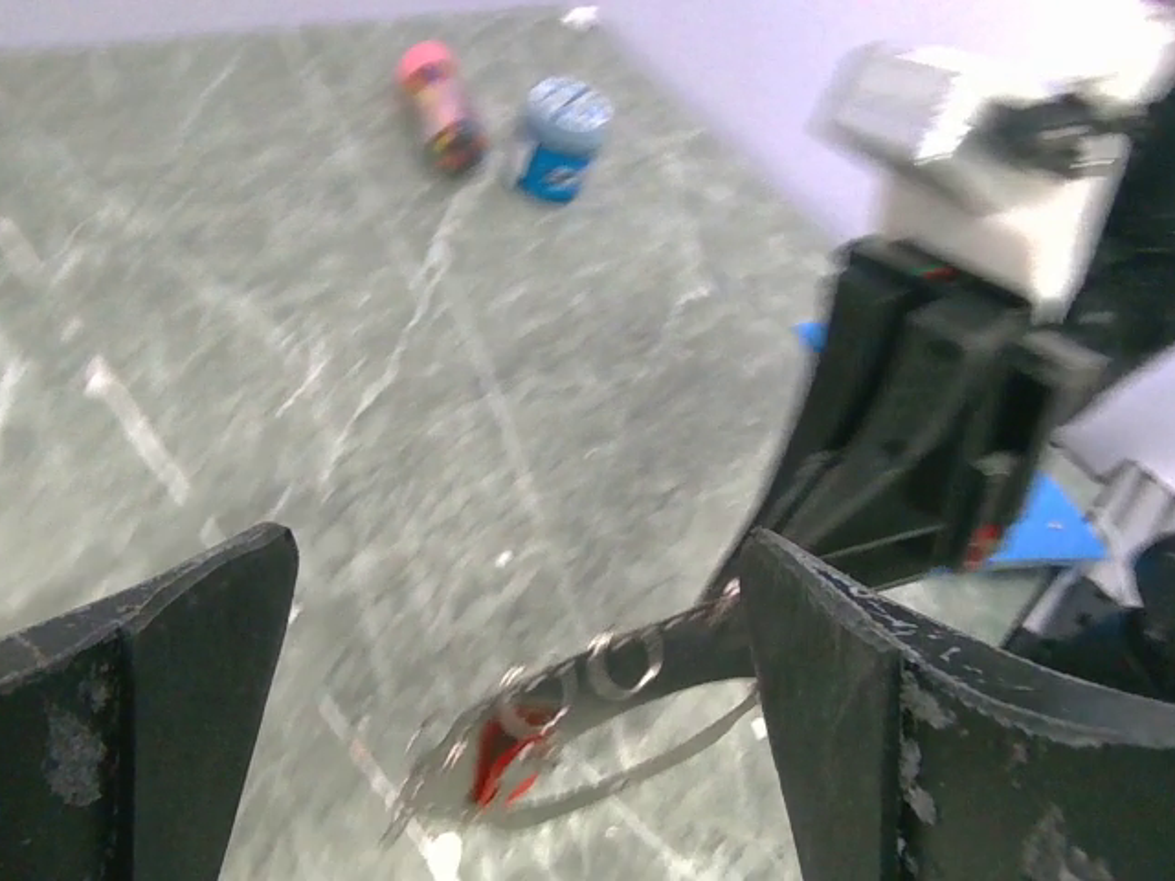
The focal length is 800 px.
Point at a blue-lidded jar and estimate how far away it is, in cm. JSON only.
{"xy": [562, 127], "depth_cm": 57.4}
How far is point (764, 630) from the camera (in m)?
0.132
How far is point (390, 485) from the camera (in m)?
0.424
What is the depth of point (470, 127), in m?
0.577
